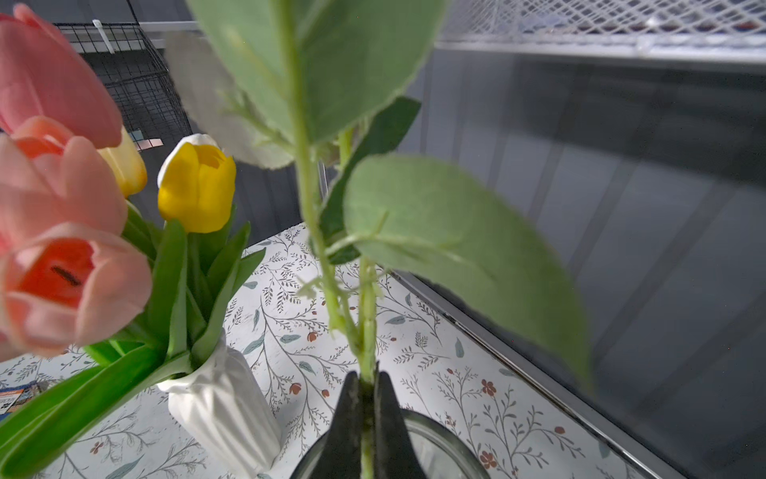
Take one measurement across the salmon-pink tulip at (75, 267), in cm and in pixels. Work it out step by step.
Actual span ≈ 3.2 cm
Opposite edges: (75, 223), (75, 343)
Span in pixels = 343 − 223 = 120 px
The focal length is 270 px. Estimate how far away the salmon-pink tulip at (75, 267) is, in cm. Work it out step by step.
Distance from the camera = focal length × actual span / span in pixels = 270 × 3.2 / 120 = 7.2 cm
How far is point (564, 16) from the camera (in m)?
0.14
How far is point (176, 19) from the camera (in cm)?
41.6
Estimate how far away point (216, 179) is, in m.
0.14
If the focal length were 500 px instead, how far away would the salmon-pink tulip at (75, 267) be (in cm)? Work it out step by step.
Distance from the camera = focal length × actual span / span in pixels = 500 × 3.2 / 120 = 13.3 cm
